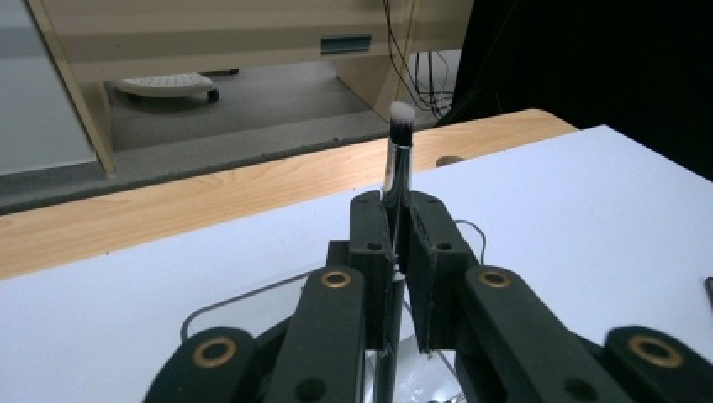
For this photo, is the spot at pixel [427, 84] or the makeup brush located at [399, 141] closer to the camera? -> makeup brush located at [399, 141]
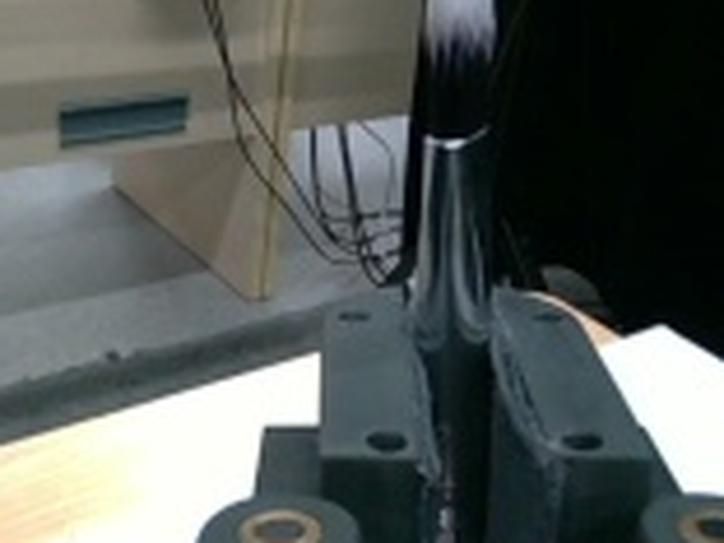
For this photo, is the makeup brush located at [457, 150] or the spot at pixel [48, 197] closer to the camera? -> makeup brush located at [457, 150]
